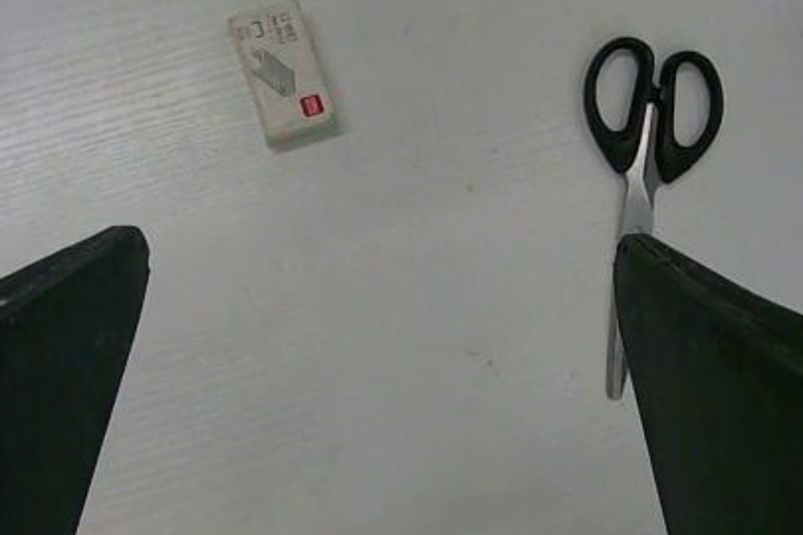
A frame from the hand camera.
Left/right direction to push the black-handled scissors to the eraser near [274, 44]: left.
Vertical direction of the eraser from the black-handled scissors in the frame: up
